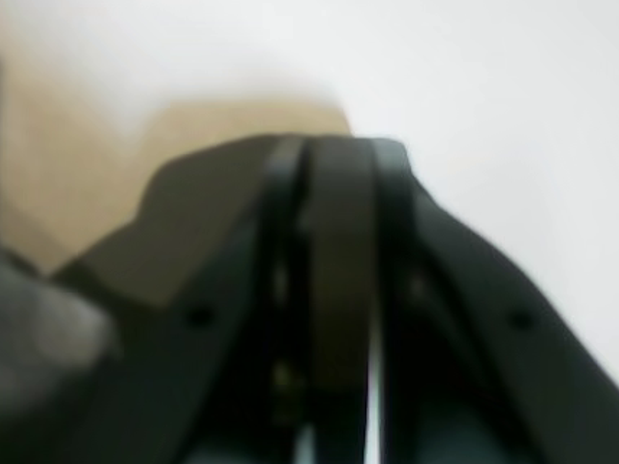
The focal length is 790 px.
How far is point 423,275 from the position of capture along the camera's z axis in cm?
8.9

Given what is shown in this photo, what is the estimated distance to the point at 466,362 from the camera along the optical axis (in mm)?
77

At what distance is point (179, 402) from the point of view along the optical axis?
0.07 m

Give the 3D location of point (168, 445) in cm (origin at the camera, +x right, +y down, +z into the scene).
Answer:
(-1.2, 1.8, 6.7)

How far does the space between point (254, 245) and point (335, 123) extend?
1.10 inches

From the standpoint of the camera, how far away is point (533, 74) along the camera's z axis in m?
0.12

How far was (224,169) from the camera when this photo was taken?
10.9cm

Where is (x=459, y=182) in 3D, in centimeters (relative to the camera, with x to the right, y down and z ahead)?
(2.3, -0.7, 12.0)

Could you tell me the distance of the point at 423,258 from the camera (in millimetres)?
90

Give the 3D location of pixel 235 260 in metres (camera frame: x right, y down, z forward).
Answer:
(-0.008, 0.003, 0.090)

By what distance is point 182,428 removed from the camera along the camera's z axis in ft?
0.22

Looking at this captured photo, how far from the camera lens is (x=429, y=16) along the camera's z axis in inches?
4.43

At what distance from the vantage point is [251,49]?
0.346 feet
